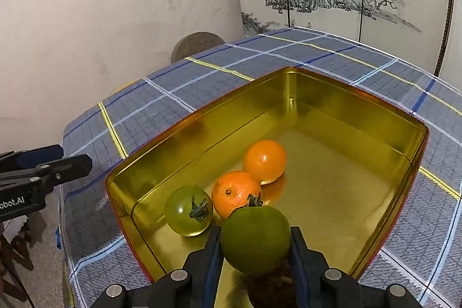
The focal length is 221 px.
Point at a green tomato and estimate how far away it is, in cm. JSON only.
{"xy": [255, 238], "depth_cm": 9.6}
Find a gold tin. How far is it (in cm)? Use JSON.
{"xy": [328, 112], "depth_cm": 23.8}
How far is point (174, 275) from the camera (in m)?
0.07
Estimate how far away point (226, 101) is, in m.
0.20
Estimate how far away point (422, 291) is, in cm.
11.1
